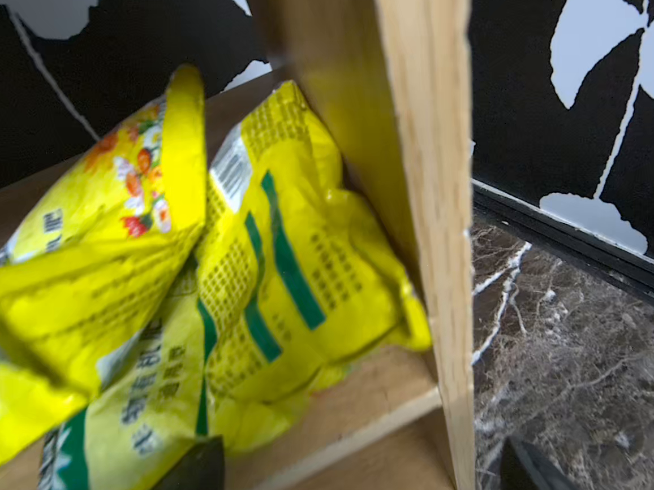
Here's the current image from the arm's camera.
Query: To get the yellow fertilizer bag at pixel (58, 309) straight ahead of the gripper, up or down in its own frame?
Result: up
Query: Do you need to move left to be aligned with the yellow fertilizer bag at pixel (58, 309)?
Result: yes
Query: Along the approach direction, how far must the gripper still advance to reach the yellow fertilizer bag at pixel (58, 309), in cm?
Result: 2.0 cm
